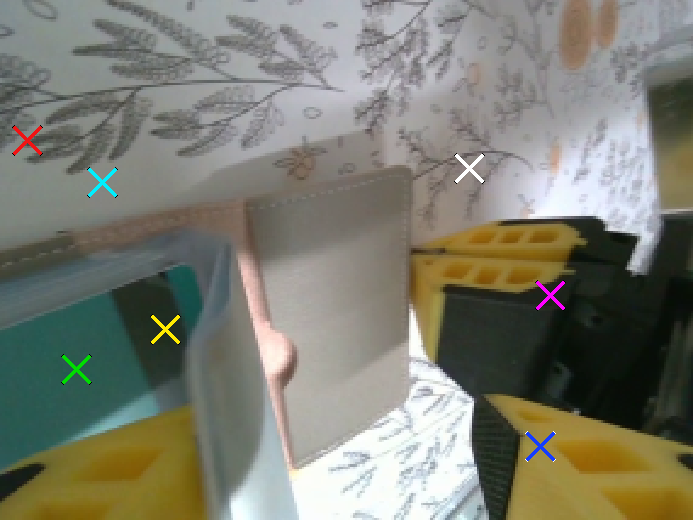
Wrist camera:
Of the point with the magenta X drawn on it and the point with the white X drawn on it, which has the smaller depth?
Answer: point with the magenta X drawn on it
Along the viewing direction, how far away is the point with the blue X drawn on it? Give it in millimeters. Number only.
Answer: 66
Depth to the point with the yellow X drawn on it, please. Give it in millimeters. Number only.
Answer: 115
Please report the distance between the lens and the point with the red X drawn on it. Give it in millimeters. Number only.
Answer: 90
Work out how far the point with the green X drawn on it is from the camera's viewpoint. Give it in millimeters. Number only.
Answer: 102
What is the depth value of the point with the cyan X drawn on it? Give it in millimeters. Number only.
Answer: 101
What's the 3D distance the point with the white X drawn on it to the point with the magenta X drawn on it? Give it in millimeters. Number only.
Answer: 91
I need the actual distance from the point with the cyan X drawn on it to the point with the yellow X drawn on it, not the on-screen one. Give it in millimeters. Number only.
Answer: 41
